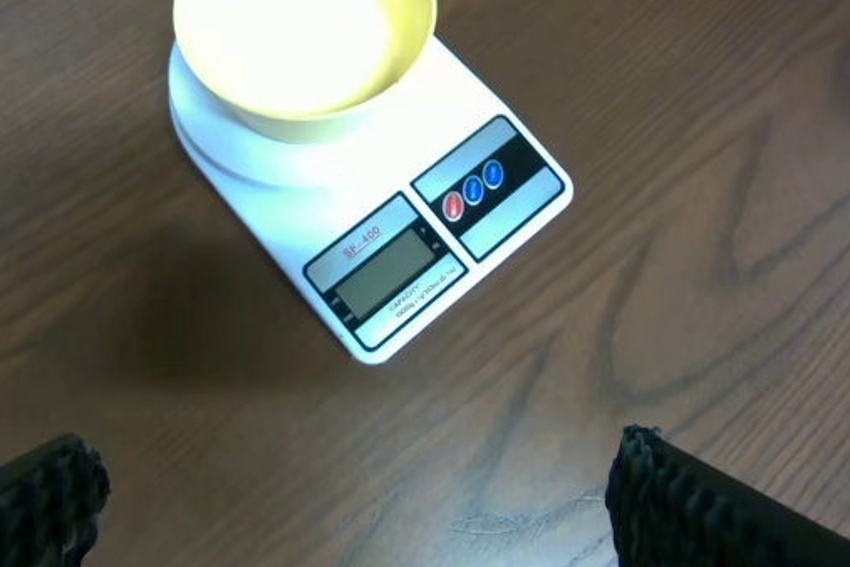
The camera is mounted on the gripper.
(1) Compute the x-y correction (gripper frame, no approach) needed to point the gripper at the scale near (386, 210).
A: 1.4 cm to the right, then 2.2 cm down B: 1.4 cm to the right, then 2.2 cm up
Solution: A
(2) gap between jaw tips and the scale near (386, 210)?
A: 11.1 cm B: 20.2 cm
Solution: B
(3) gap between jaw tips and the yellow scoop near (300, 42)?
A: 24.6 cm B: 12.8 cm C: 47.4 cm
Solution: A
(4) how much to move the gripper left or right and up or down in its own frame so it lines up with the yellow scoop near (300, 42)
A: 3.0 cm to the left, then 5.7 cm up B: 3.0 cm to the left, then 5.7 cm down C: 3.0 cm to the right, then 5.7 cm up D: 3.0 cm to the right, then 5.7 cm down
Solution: A
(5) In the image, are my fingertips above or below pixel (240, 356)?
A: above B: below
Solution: B
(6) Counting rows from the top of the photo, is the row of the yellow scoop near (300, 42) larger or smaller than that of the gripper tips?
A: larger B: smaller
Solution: B
